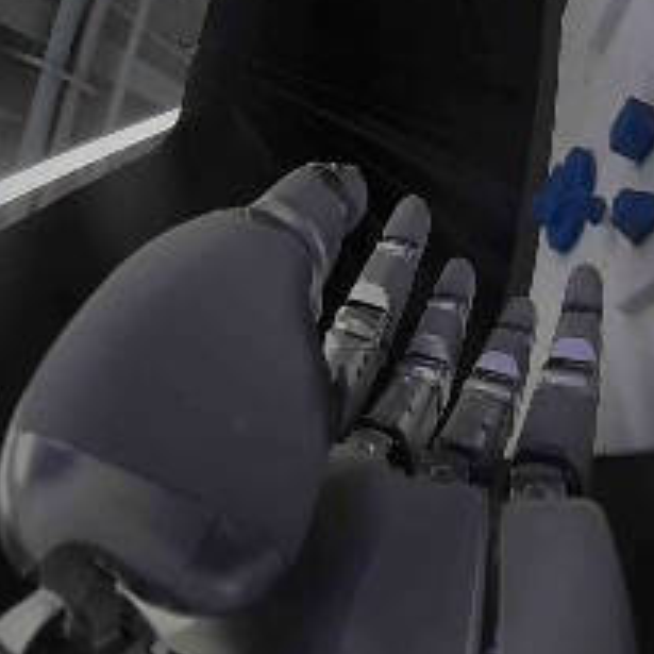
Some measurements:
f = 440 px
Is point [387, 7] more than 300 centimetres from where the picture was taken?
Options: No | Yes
No
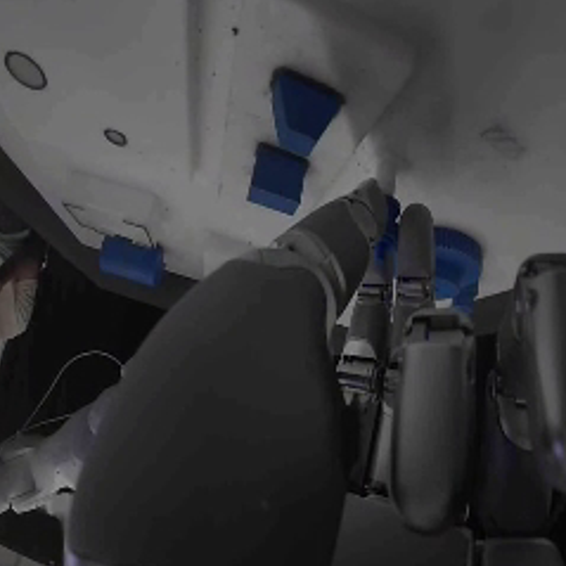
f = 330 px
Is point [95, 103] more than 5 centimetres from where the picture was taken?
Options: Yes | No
Yes
